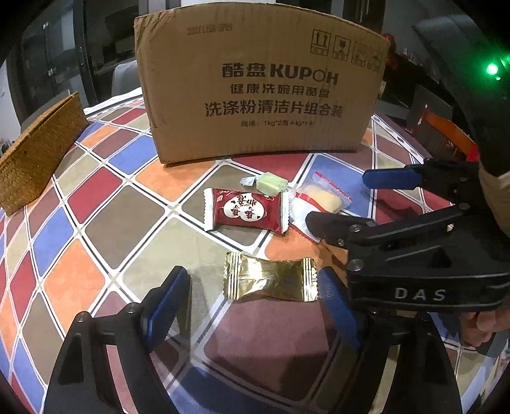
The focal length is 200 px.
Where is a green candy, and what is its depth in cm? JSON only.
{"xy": [271, 183], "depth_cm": 15.8}
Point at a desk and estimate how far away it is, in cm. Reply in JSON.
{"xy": [96, 229], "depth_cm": 13.6}
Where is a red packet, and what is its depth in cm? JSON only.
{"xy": [245, 213], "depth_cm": 13.1}
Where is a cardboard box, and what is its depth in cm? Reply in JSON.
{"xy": [255, 89], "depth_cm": 13.7}
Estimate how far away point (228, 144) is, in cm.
17.8
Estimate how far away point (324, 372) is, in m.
0.08
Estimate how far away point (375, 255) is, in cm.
6.5
